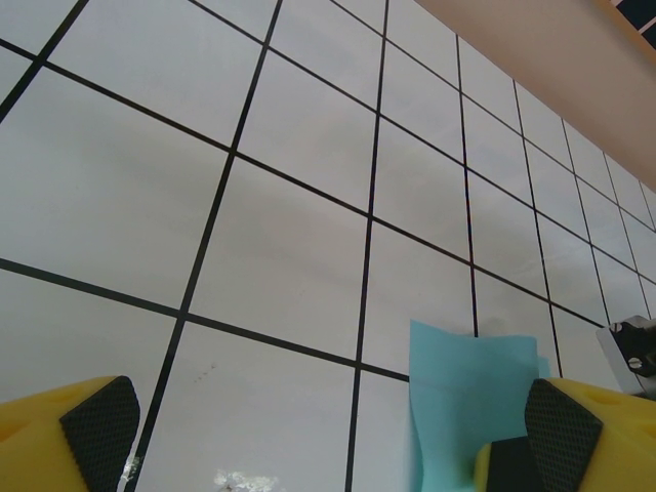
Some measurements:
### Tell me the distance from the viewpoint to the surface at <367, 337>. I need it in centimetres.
23.6 centimetres

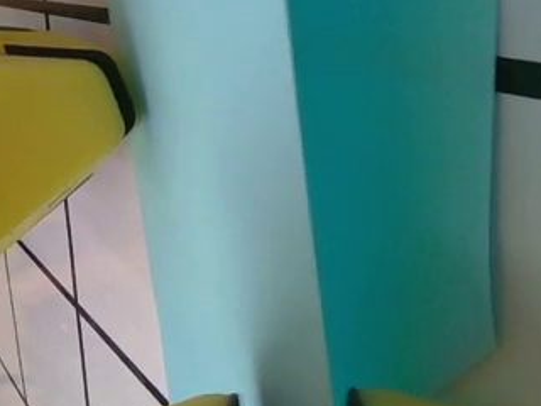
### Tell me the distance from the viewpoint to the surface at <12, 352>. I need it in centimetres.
34.9 centimetres

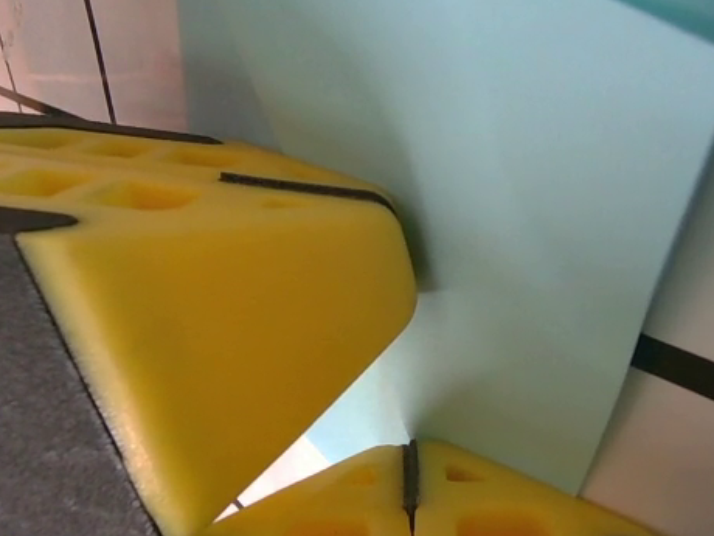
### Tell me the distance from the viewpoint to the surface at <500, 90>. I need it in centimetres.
6.1 centimetres

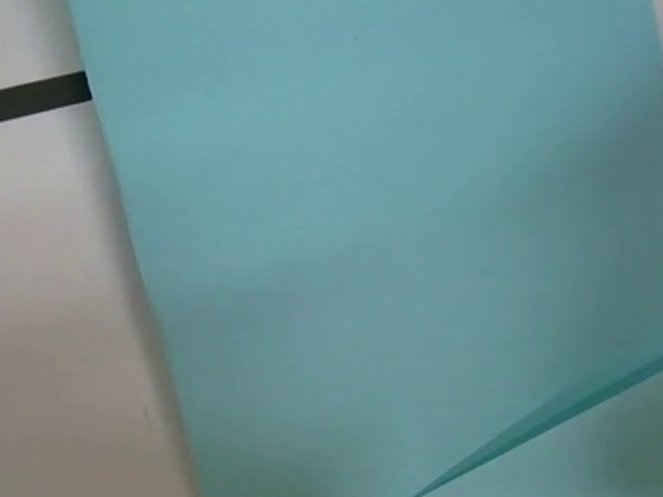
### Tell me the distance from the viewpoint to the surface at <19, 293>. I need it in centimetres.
8.9 centimetres

